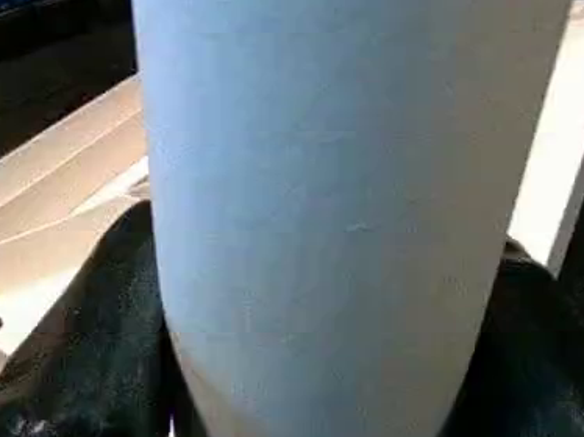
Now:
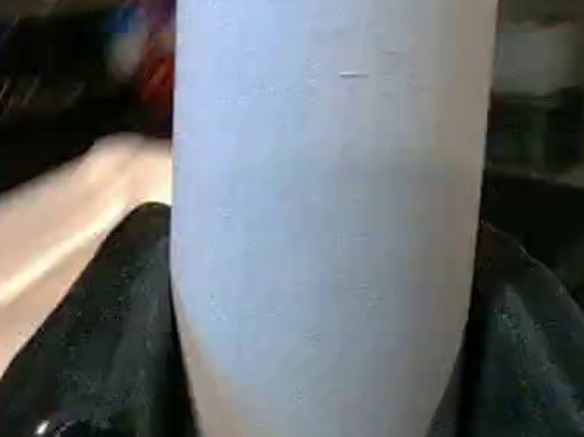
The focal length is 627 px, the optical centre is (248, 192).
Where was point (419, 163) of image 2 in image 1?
moved
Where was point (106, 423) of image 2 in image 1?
on the gripper
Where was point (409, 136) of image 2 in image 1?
moved
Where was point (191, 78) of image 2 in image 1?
moved
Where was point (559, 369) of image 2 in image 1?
on the gripper
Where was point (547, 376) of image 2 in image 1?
on the gripper
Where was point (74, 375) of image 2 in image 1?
on the gripper
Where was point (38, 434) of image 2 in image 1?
on the gripper
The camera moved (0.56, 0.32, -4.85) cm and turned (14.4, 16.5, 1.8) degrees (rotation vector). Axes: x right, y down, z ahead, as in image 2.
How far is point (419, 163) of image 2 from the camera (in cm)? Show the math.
Match in image 1: it moved, so can't triangulate
Estimated depth ≈ 7.1 cm
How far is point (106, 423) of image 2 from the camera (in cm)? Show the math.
Match in image 1: it moves with the camera, so can't triangulate
Estimated depth ≈ 6.0 cm
